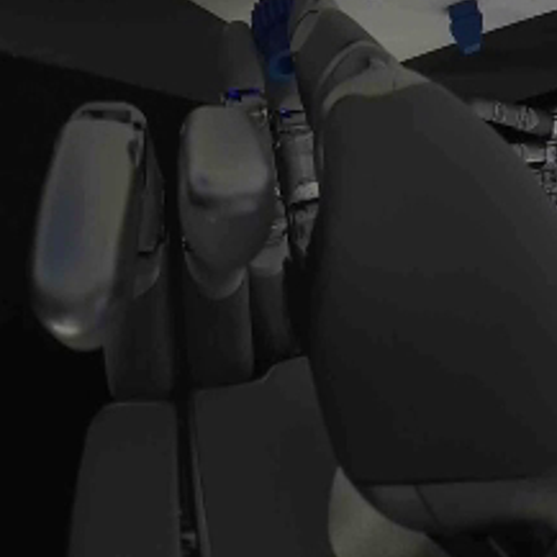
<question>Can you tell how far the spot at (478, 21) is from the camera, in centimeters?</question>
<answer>15.0 cm</answer>
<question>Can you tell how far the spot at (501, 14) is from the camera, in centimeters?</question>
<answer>17.1 cm</answer>
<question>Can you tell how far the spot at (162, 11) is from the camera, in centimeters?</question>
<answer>14.1 cm</answer>
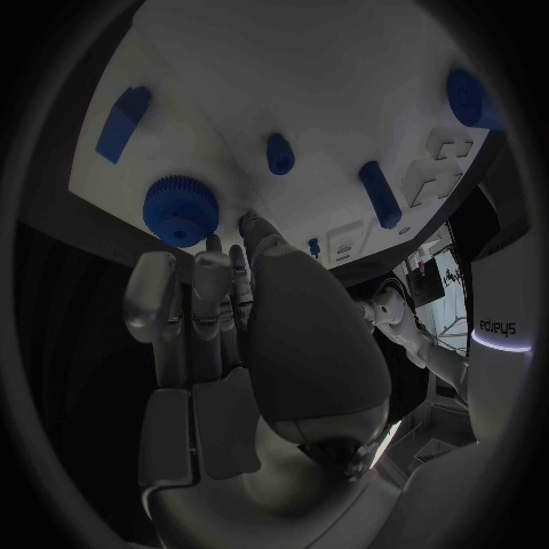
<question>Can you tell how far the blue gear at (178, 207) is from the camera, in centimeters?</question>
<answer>9.2 cm</answer>
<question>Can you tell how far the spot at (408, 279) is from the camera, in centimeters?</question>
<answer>132.3 cm</answer>
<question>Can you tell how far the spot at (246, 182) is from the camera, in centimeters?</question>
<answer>10.7 cm</answer>
